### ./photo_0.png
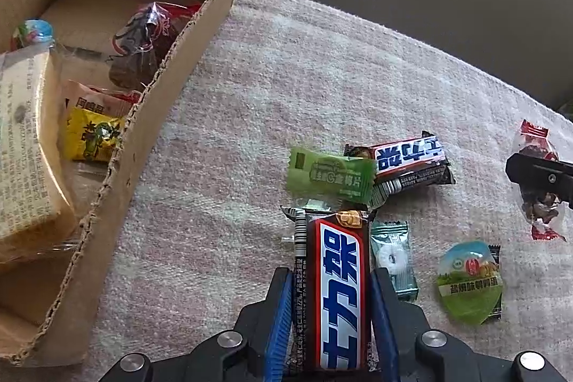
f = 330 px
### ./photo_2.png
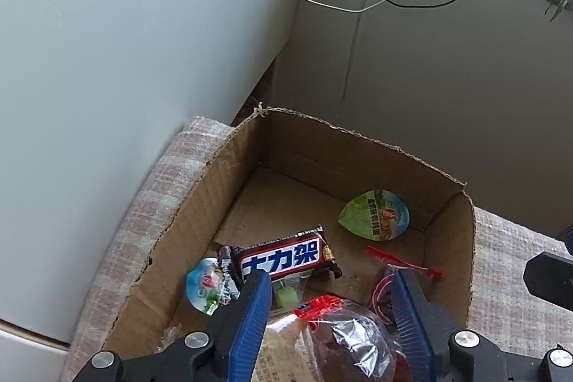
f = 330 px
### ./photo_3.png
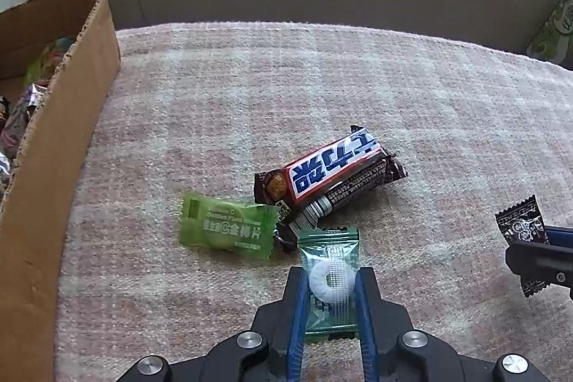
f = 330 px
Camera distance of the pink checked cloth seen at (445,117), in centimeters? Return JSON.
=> {"result_cm": 22.3}
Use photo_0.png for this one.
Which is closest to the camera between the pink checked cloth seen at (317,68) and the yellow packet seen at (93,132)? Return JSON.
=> {"result": "yellow packet"}
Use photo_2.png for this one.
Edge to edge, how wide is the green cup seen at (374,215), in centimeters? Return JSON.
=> {"result_cm": 4.7}
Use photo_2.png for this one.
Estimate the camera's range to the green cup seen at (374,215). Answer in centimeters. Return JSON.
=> {"result_cm": 24.0}
